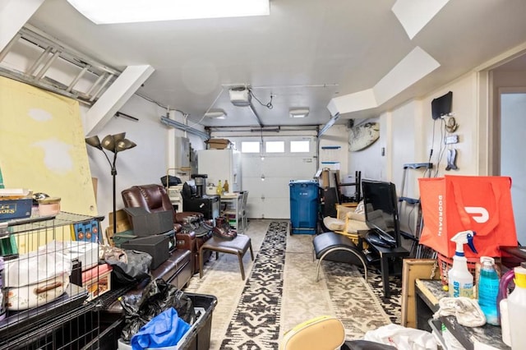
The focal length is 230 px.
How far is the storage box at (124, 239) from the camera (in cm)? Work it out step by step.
Endpoints: (113, 243), (133, 231)
Actual size ≈ 24.0 cm
Size in the image = √((133 − 113)² + (243 − 231)²) = 23 px
Distance = focal length × actual size ÷ size in the image = 230 × 24.0 ÷ 23 = 240.0 cm
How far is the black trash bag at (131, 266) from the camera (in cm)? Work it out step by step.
Endpoints: (104, 261), (152, 261)
Actual size ≈ 34.4 cm
Size in the image = 152 − 104 = 48 px
Distance = focal length × actual size ÷ size in the image = 230 × 34.4 ÷ 48 = 164.8 cm
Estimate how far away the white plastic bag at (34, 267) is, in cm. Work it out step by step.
Endpoints: (4, 275), (71, 260)
Actual size ≈ 29.3 cm
Size in the image = √((71 − 4)² + (275 − 260)²) = 69 px
Distance = focal length × actual size ÷ size in the image = 230 × 29.3 ÷ 69 = 97.7 cm
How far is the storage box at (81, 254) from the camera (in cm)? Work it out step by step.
Endpoints: (63, 253), (99, 253)
Actual size ≈ 21.2 cm
Size in the image = 99 − 63 = 36 px
Distance = focal length × actual size ÷ size in the image = 230 × 21.2 ÷ 36 = 135.4 cm
